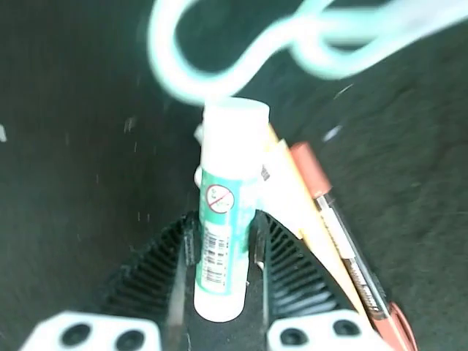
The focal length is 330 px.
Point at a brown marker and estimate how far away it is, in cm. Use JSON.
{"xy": [390, 323], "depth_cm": 18.1}
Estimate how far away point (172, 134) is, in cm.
16.7
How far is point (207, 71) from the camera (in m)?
0.162
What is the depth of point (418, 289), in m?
0.192
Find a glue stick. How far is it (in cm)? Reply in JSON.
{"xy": [231, 162], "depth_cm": 11.7}
